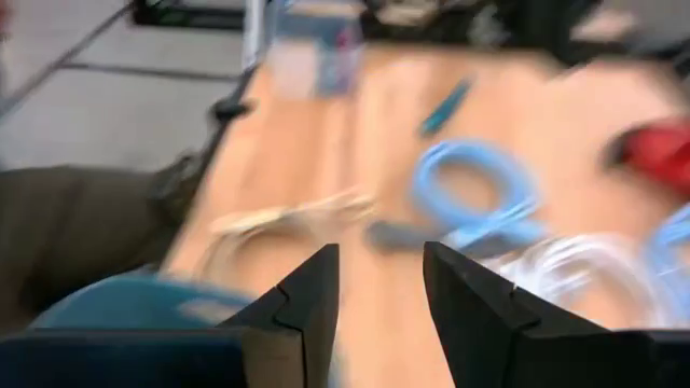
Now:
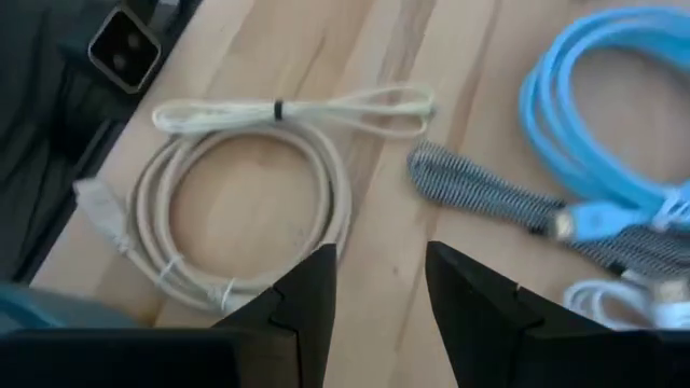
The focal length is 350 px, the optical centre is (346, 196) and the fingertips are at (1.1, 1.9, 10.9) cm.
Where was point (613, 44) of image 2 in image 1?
[459, 153]
